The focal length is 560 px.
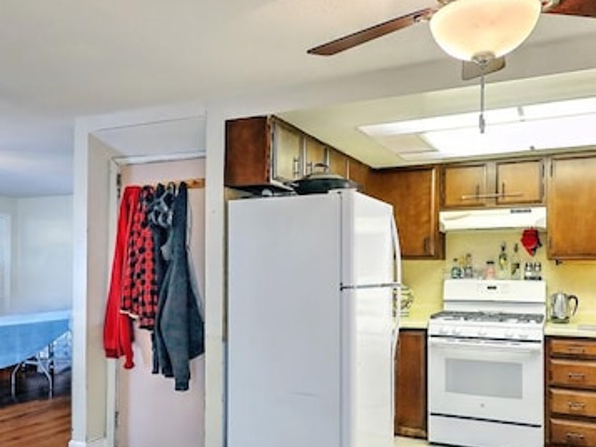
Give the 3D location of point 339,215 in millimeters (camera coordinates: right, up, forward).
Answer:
(211, 33, 2875)

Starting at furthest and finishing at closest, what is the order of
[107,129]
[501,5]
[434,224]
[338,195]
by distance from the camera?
[434,224] → [107,129] → [338,195] → [501,5]

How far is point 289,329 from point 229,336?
0.40 meters

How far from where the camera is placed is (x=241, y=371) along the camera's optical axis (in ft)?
10.1

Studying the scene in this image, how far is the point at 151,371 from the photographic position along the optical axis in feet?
12.2

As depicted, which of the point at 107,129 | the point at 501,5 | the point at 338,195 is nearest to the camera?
the point at 501,5

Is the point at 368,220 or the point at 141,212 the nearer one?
the point at 368,220

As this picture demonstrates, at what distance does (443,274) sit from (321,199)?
7.03ft

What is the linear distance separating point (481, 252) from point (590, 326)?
949mm

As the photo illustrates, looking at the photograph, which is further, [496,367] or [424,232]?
[424,232]

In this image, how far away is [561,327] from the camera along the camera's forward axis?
3884 mm

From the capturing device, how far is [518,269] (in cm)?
443

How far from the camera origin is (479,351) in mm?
3841

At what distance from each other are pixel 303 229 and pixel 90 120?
183 cm

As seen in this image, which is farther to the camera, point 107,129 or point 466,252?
point 466,252

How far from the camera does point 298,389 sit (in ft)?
9.52

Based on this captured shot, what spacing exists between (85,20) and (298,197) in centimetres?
130

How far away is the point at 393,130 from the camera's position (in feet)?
11.5

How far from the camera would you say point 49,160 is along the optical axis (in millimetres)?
5278

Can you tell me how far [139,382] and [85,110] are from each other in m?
1.87

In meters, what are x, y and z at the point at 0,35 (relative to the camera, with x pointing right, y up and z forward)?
(-1.31, 0.82, 2.46)

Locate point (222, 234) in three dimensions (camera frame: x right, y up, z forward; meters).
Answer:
(-0.45, -0.07, 3.31)

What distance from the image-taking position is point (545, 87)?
2.77m
